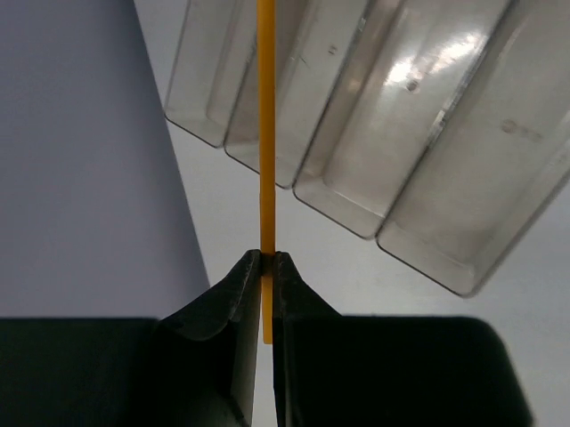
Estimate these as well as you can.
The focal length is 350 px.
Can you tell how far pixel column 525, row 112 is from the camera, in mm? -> 250
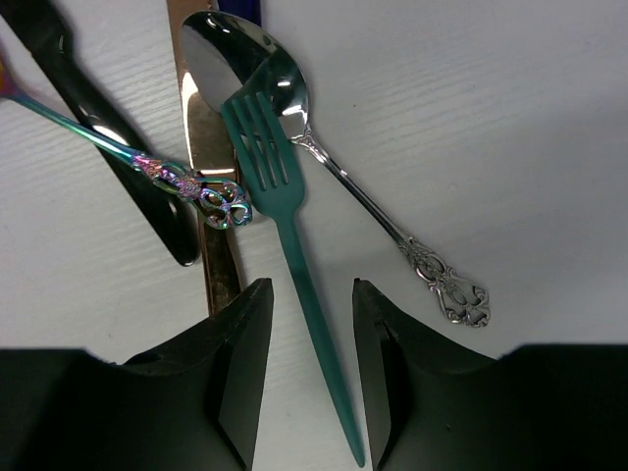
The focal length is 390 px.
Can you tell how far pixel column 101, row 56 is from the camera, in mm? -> 148
